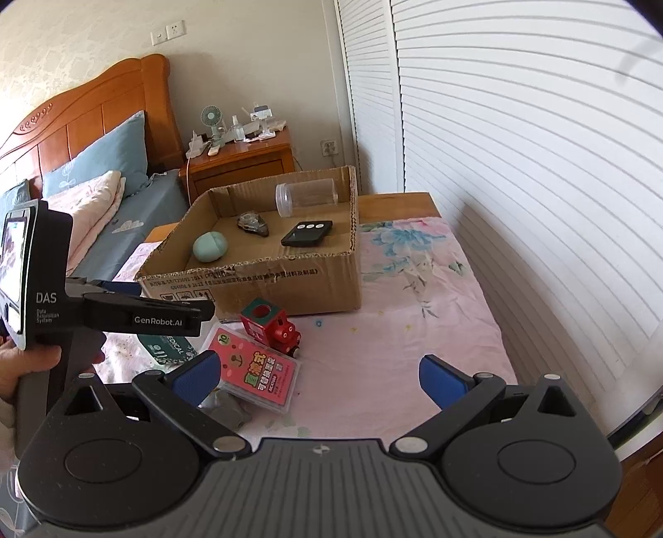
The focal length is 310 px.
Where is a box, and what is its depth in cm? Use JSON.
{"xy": [318, 279], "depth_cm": 29.3}
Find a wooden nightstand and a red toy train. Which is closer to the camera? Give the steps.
Wooden nightstand: at (240, 161), depth ≈ 113.5 cm
Red toy train: at (265, 322), depth ≈ 27.1 cm
Compare the depths: 27.1 < 113.5
Answer: red toy train
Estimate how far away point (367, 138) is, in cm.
123.4
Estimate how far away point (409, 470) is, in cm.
4.7
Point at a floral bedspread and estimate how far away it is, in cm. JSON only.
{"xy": [422, 303], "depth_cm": 31.4}
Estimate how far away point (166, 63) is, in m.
1.045
